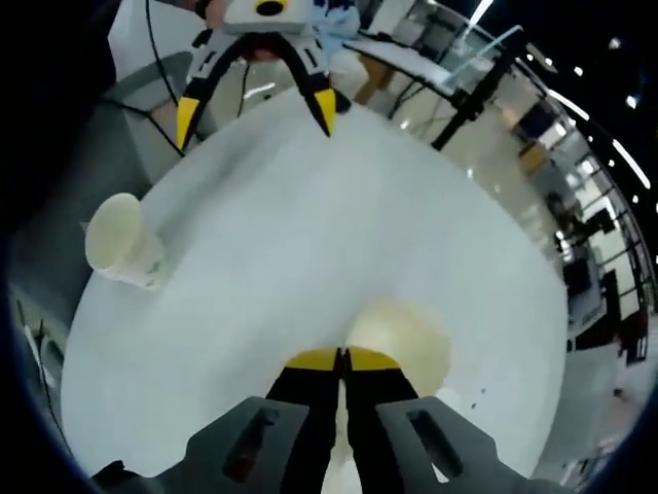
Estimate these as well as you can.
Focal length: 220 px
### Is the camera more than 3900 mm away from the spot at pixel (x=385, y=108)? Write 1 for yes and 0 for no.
0

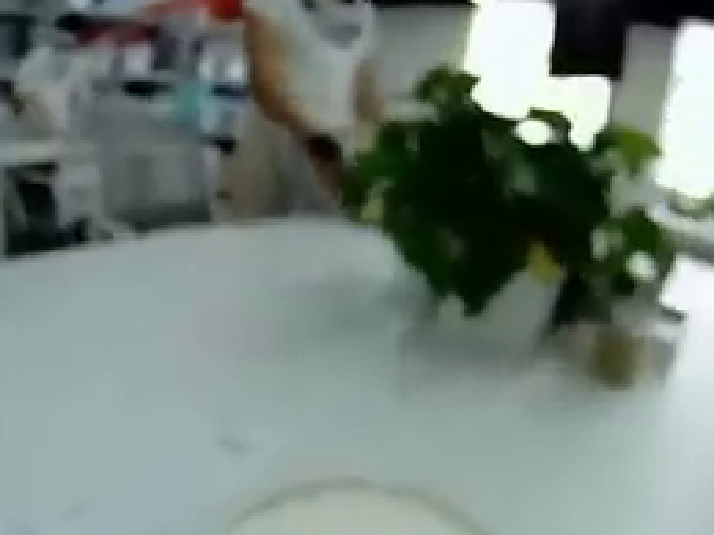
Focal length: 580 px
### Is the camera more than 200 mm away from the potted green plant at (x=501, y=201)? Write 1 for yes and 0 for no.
1

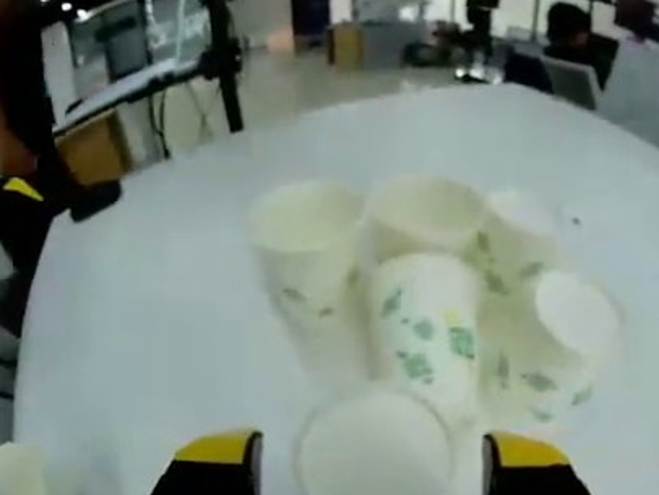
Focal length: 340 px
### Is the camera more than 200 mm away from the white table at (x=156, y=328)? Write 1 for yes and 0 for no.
1

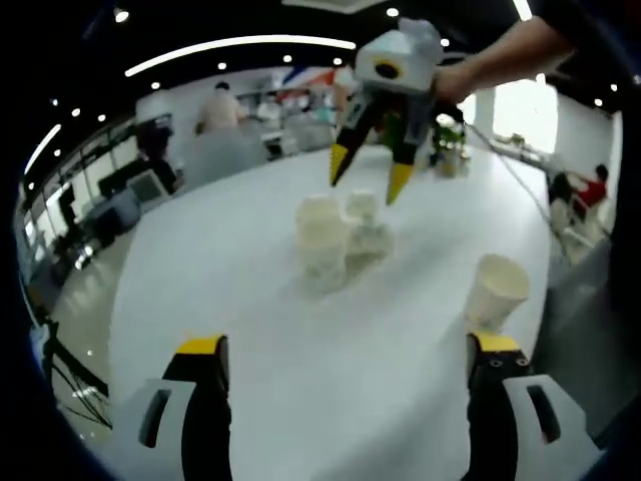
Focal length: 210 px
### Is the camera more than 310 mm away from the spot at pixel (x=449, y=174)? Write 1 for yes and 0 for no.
1

